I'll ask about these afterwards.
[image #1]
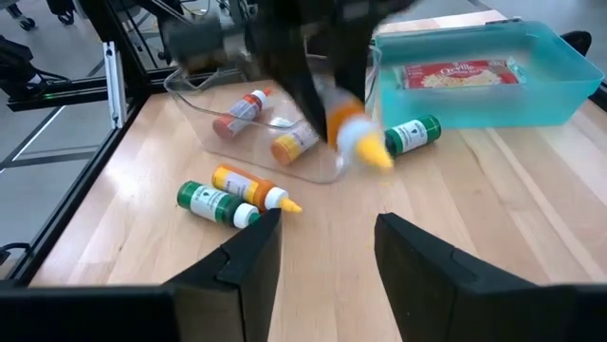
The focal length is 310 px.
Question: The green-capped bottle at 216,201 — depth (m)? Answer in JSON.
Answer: {"answer_m": 0.34}

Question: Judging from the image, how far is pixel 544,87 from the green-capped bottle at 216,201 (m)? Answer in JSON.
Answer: {"answer_m": 0.41}

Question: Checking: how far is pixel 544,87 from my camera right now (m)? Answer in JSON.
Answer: {"answer_m": 0.36}

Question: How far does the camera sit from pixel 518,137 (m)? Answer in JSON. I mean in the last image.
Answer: {"answer_m": 0.40}

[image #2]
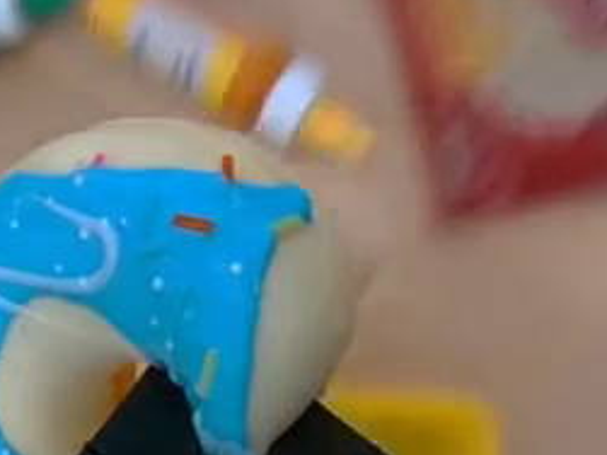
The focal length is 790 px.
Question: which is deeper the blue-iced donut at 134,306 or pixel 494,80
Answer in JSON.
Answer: {"answer": "pixel 494,80"}

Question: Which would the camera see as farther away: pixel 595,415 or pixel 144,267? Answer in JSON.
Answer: {"answer": "pixel 595,415"}

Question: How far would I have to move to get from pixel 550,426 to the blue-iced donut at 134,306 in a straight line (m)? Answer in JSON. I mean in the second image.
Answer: {"answer_m": 0.23}

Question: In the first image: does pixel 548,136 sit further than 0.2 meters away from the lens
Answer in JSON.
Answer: {"answer": true}

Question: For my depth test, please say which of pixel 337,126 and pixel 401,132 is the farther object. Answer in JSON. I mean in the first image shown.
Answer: {"answer": "pixel 401,132"}

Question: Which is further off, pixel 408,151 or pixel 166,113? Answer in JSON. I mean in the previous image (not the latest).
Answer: {"answer": "pixel 166,113"}

